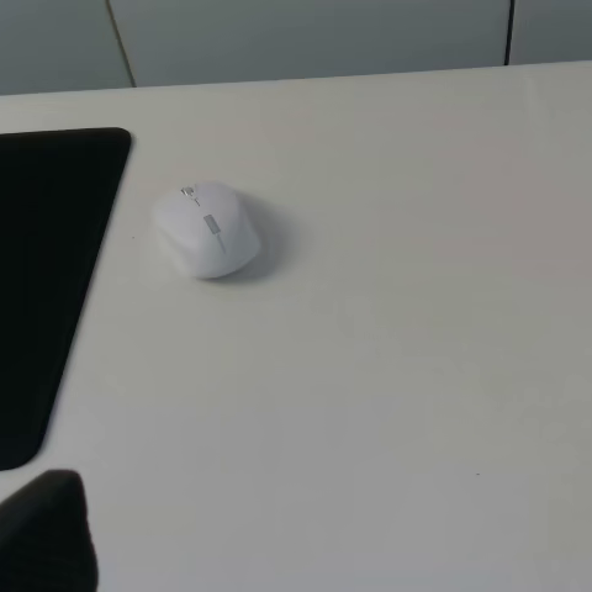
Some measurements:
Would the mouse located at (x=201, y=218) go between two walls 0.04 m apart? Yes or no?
No

